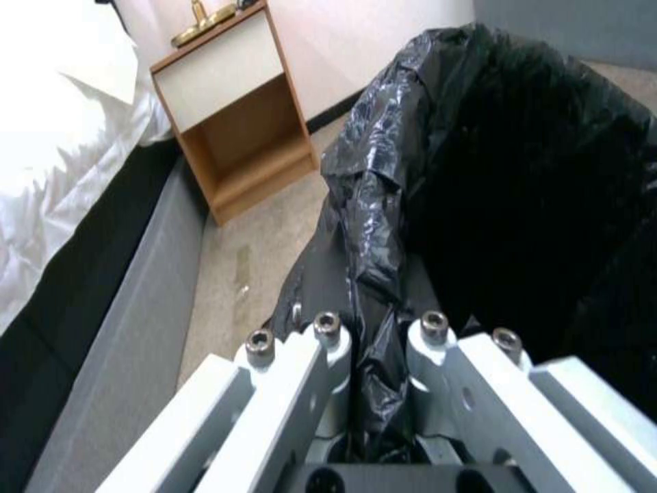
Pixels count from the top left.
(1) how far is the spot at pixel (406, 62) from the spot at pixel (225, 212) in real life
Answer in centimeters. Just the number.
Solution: 116.5
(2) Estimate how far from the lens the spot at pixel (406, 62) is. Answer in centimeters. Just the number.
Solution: 11.8
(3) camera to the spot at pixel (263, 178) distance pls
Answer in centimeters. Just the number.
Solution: 119.5
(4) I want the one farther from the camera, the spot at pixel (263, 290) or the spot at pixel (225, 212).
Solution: spot at pixel (225, 212)
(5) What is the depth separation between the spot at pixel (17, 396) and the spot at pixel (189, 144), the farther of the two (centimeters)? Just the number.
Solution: 70.8
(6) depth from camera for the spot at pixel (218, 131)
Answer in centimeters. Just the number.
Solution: 140.6
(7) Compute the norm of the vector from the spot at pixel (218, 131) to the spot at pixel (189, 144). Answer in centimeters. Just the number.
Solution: 29.2
